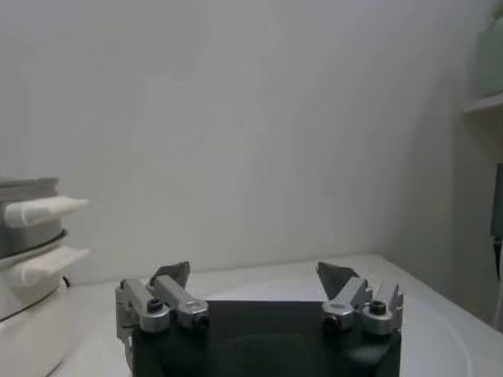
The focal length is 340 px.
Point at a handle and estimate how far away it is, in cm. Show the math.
Location: (35, 212)
Edge pixels: (4, 217), (85, 204)
Size in the image = √((85 − 4)² + (217 − 204)²) = 82 px
Actual size ≈ 8.2 cm
Distance = focal length × actual size / size in the image = 340 × 8.2 / 82 = 34.0 cm
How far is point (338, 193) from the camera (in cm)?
66.9
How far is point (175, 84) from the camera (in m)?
0.63
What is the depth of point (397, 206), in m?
0.68
